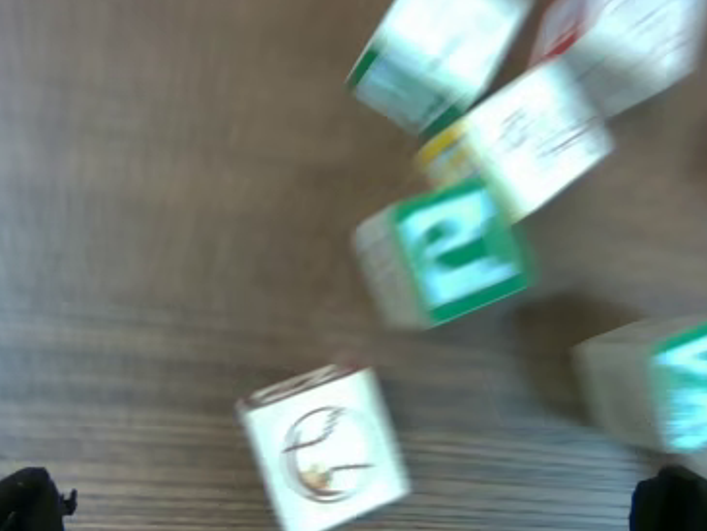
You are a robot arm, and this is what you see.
Input: Which way in the image would the green-faced cube at pixel <440, 249> need to slide to cover the white cube at pixel <314, 417>, left or right?
Output: left
Input: An arrow in the image starts at the white cube at pixel <314, 417> and ends at the green-faced cube at pixel <440, 249>. Ignoring vertical movement, which way does it point, left or right?
Output: right
